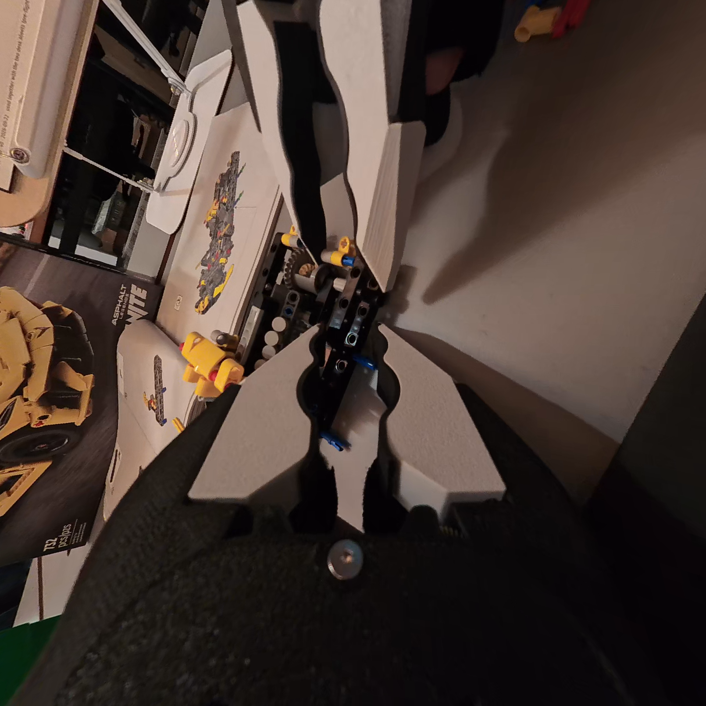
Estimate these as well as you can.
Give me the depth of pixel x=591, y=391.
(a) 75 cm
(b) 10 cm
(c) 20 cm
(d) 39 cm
b
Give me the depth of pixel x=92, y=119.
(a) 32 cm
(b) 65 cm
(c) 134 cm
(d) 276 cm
c
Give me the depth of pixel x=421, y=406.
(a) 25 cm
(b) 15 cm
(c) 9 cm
c
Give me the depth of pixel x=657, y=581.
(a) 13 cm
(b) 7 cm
b
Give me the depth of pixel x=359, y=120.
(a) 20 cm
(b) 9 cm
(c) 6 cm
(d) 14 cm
b
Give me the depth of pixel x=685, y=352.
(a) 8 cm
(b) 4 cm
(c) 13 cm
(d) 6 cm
a
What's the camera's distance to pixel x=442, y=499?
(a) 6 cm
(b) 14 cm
a
